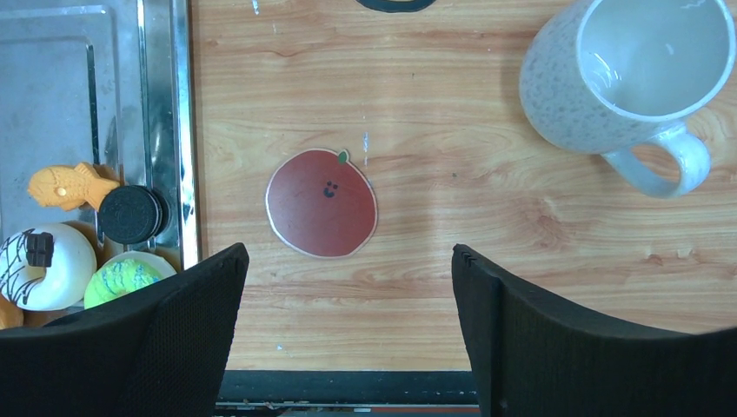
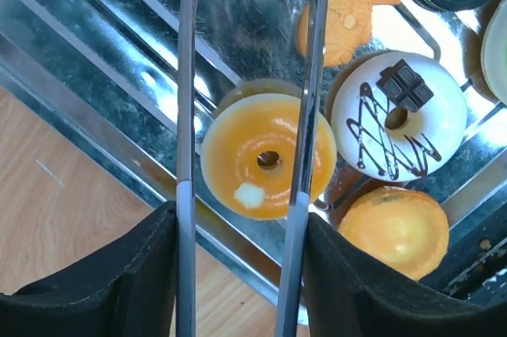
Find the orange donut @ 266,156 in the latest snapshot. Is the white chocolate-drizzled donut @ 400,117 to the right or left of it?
right

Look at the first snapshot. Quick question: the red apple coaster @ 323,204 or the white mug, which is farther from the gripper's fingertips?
the white mug

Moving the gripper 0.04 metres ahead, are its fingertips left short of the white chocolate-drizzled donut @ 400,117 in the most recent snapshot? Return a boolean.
true

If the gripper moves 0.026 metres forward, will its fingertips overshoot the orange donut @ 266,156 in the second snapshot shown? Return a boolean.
false

